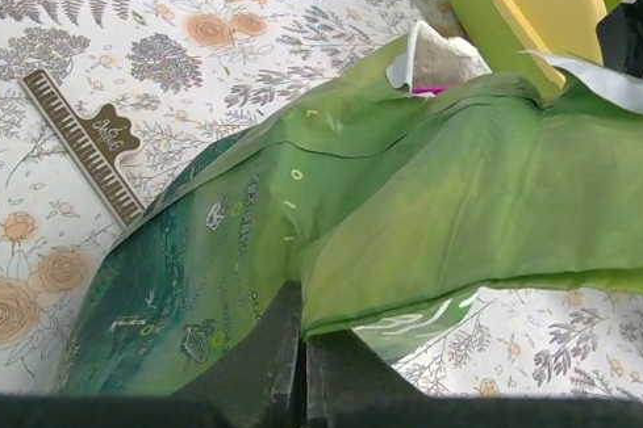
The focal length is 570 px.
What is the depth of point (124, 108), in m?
0.42
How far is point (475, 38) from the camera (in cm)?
60.6
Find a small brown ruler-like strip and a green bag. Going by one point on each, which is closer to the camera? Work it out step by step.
Small brown ruler-like strip: at (96, 135), depth: about 38.2 cm
Green bag: at (395, 197), depth: about 11.6 cm
Compare the depths: 11.6 < 38.2
Closer to the camera: green bag
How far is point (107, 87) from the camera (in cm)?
42.1
